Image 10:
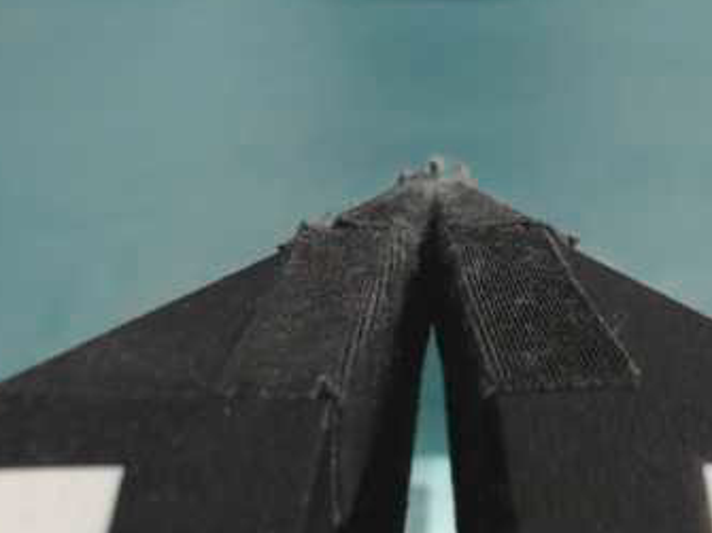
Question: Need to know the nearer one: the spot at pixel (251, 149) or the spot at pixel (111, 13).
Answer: The spot at pixel (251, 149).

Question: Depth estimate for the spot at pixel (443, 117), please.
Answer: It's roughly 64.0 cm from the lens.

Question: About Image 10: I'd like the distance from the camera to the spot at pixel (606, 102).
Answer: I'd estimate 65.0 cm.

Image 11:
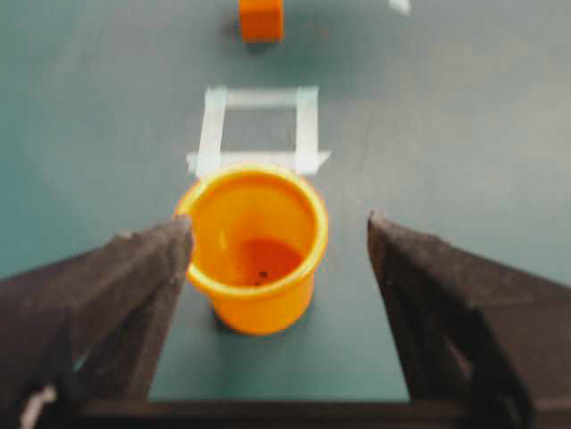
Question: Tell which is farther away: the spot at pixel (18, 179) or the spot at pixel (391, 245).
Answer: Probably the spot at pixel (18, 179).

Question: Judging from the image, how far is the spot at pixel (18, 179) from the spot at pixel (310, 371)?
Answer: Close to 20.2 cm.

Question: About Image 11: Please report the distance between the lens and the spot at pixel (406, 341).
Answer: 13.3 cm from the camera.

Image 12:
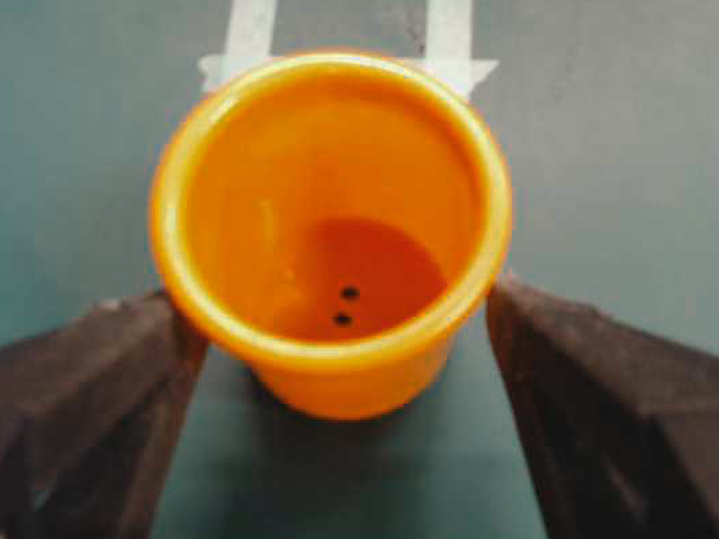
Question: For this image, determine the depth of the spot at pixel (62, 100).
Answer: 22.0 cm.

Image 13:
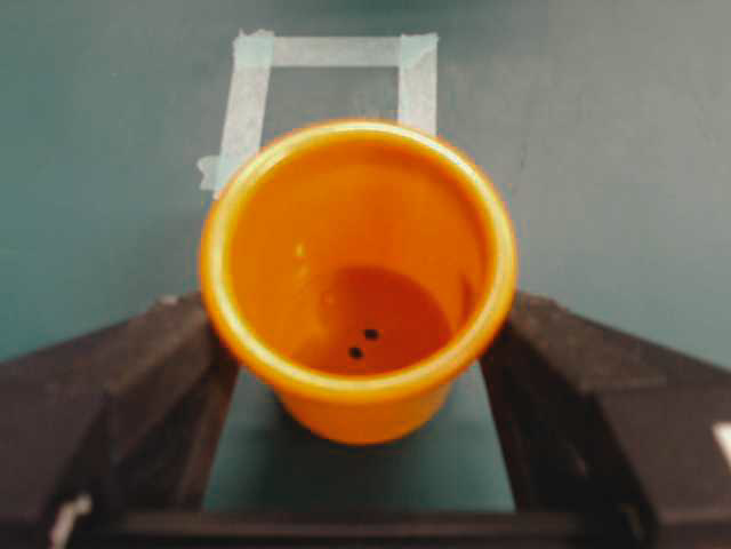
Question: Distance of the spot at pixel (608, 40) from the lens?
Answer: It's roughly 23.1 cm from the lens.

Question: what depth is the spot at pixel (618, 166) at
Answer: 20.7 cm.

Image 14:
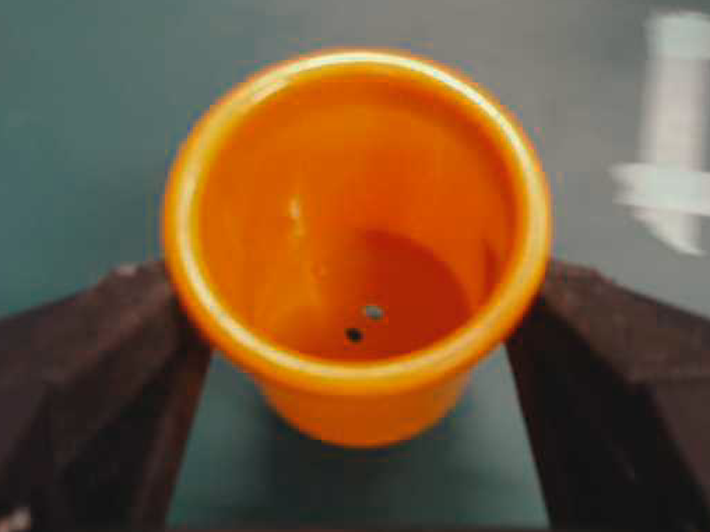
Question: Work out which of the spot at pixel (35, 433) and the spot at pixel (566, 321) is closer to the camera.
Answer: The spot at pixel (35, 433) is nearer the lens.

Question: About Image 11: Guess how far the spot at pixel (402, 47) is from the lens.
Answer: Around 37.4 cm.

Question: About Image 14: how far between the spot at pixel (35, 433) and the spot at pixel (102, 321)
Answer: ~2.5 cm

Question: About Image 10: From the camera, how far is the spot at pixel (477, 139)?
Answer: I'd say 62.7 cm.

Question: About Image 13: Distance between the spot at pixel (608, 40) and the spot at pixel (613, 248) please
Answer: Somewhere around 7.8 cm.

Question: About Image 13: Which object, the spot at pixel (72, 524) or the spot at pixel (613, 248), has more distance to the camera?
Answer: the spot at pixel (613, 248)

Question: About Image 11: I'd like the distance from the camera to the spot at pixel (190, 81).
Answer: Roughly 36.7 cm.

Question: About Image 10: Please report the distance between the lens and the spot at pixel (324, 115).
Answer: Maybe 64.2 cm.

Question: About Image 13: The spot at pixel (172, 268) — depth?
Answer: 19.8 cm, roughly.

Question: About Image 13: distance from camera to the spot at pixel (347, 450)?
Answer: That's 17.6 cm.

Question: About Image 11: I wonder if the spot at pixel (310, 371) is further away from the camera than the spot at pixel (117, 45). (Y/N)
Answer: N

